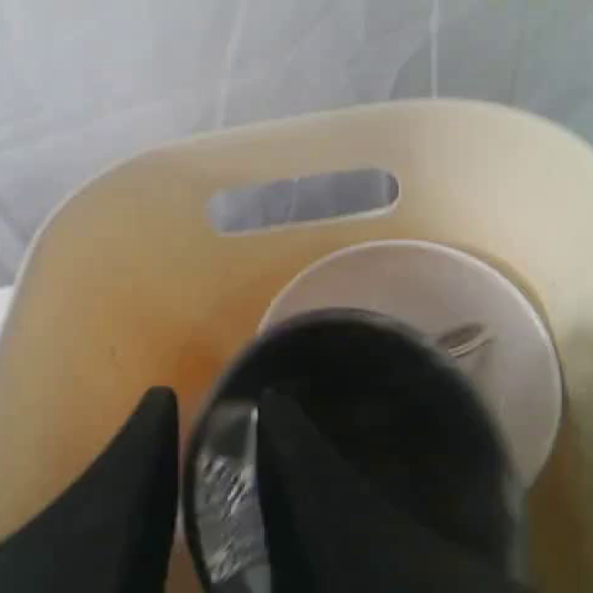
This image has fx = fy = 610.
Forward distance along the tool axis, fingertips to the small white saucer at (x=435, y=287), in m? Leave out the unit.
0.124
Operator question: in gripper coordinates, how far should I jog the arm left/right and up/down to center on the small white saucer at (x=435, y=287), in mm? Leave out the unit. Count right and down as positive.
+88, +20
